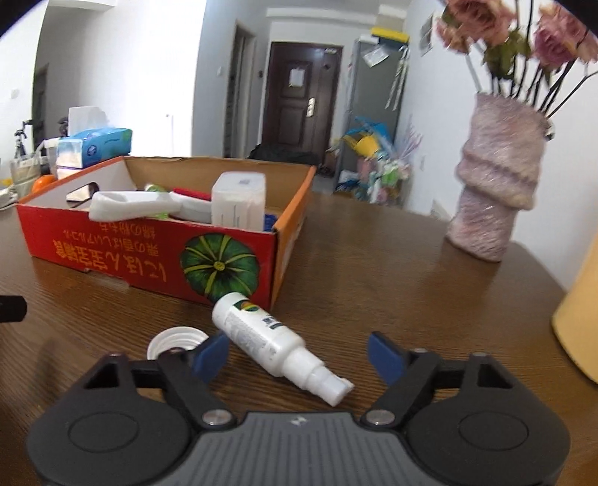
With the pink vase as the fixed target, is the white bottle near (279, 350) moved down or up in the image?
up
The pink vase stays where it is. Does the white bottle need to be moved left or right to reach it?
right
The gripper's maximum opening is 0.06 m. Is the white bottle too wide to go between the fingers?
no
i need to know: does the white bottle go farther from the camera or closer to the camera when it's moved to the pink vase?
farther
